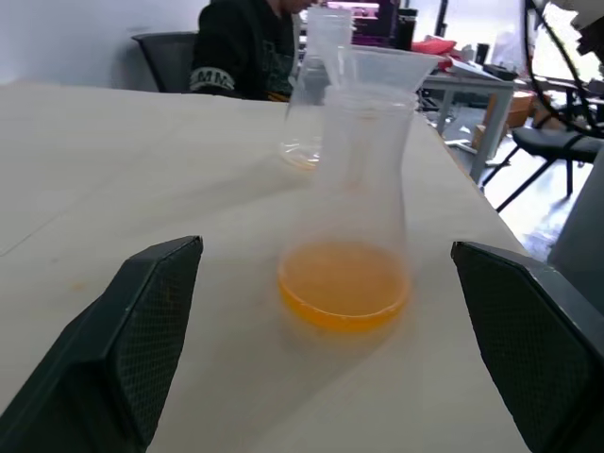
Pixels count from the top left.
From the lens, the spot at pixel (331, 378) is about one hundred ninety-six millimetres away.
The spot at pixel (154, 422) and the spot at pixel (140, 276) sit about twenty-eight millimetres from each other.
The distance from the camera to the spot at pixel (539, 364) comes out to sixty-five millimetres.
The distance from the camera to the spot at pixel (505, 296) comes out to seventy-seven millimetres.
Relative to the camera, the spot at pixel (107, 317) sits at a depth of sixty-one millimetres.
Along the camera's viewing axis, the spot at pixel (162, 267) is seventy-five millimetres out.
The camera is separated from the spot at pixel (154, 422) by seventy millimetres.
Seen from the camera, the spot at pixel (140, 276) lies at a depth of seventy millimetres.
